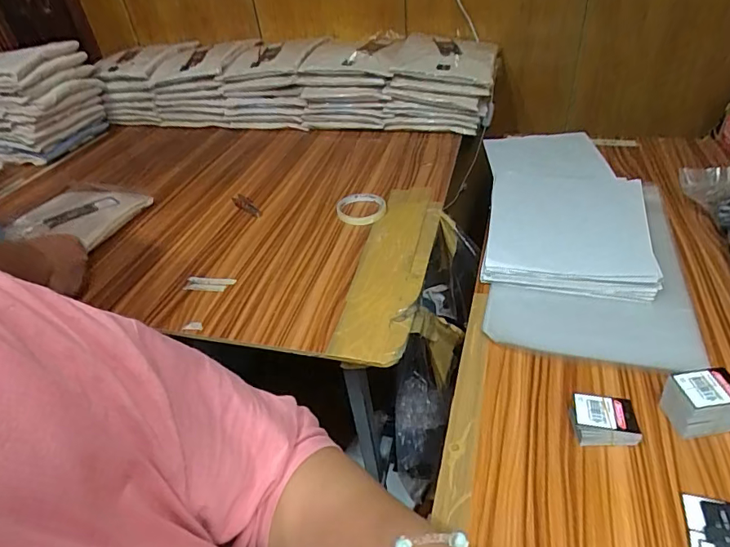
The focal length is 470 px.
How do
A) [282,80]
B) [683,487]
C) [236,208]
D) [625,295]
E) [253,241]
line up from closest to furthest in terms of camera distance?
[683,487]
[625,295]
[253,241]
[236,208]
[282,80]

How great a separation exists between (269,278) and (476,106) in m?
0.61

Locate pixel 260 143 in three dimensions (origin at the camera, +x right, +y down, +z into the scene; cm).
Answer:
(-26.5, -32.9, 117.9)

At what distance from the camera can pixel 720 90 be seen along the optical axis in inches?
44.67

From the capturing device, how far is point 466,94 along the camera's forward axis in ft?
3.20

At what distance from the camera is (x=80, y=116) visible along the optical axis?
1135mm

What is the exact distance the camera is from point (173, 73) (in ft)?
3.83

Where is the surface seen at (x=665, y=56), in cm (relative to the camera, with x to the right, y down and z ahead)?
(70.6, -51.0, 109.9)

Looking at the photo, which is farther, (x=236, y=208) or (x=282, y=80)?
(x=282, y=80)

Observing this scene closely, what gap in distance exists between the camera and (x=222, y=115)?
46.33 inches

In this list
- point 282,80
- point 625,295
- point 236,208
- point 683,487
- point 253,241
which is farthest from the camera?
point 282,80

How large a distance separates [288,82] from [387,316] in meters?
0.72

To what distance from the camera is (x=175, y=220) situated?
2.869 ft

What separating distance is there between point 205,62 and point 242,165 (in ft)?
0.81

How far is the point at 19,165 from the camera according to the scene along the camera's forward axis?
3.719 feet

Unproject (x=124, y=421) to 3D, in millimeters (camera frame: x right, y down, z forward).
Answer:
(-113, 70, 219)

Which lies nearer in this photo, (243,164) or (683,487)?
(683,487)

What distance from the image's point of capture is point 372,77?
100.1cm

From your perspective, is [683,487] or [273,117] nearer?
[683,487]

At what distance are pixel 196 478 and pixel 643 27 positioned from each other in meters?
1.26

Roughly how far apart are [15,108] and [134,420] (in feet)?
3.73

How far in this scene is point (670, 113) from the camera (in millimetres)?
1197

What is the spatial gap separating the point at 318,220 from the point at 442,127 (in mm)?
412
